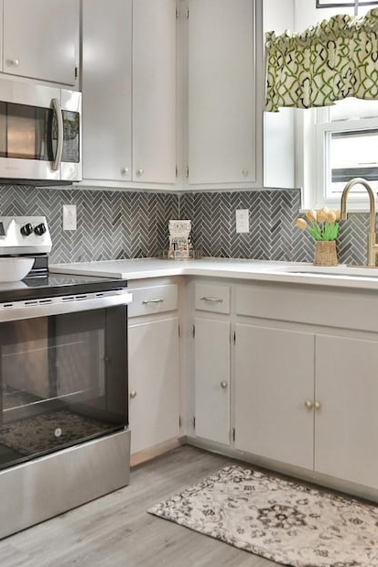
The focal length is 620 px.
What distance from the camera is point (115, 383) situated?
2.70 meters

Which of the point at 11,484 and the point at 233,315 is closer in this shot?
the point at 11,484

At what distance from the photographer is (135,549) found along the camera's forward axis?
7.32 feet

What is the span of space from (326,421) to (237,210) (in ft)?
4.62

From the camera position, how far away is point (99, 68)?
115 inches

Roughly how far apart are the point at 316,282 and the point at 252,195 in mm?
1092

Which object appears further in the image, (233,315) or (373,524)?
(233,315)

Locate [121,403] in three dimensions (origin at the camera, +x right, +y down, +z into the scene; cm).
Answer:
(-29, 51, 273)

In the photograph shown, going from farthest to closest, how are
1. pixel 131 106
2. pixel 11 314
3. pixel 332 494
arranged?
1. pixel 131 106
2. pixel 332 494
3. pixel 11 314

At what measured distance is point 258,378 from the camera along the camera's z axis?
2.81 m

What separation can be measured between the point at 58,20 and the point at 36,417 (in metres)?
1.72

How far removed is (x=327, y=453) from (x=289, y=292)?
67 cm

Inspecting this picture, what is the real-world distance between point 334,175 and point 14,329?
1889 mm

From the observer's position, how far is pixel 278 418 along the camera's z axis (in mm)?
2757

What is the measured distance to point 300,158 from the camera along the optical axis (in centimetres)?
329

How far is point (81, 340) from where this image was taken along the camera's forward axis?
8.34 feet

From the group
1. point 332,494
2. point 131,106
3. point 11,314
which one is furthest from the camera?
point 131,106

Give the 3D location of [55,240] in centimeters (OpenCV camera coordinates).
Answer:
(-67, -22, 310)

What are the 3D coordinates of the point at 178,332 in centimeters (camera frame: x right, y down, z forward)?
(-5, 23, 305)

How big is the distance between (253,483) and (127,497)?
0.54 metres

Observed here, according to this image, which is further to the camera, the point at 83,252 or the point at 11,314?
the point at 83,252

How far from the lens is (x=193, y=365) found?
10.1 feet

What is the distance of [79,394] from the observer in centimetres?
255
